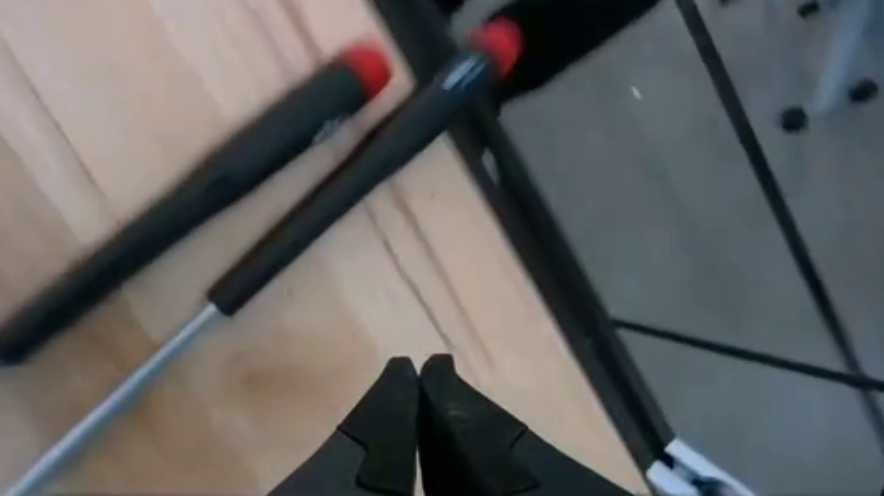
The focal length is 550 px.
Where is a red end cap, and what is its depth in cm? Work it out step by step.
Position in the image: (363, 56)
Edges: (355, 44), (383, 86)
Apparent size = √((383 − 355)² + (86 − 44)²) = 50 px
Actual size ≈ 1.4 cm
Distance = focal length × actual size / apparent size = 550 × 1.4 / 50 = 15.4 cm
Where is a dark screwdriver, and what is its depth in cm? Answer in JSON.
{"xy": [458, 88], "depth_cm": 15.4}
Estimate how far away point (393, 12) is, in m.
0.155
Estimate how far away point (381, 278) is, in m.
0.150
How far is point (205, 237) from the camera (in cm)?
13.1
